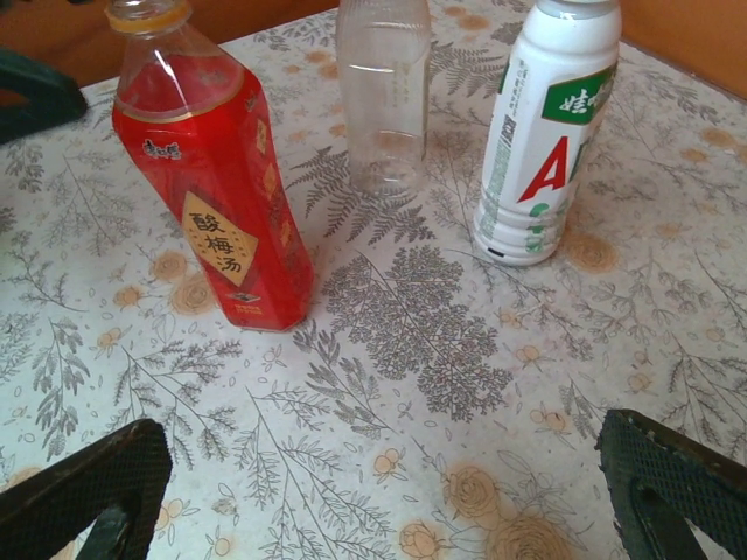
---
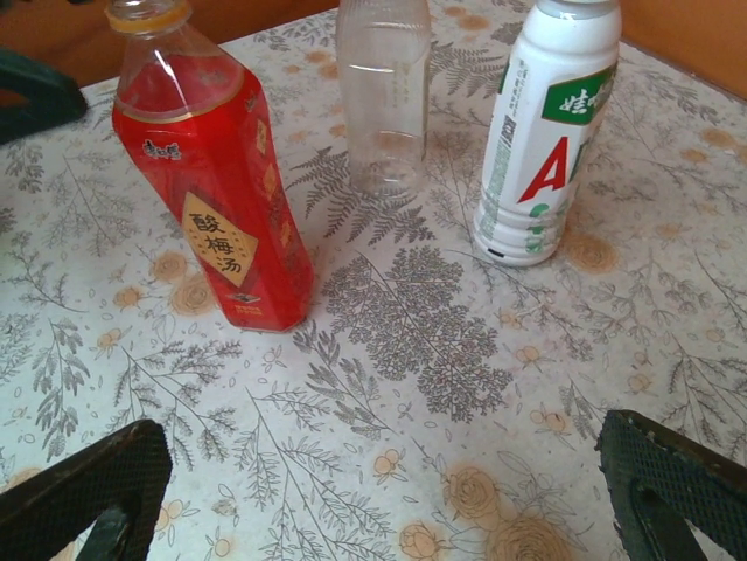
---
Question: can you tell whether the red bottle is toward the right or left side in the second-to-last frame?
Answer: left

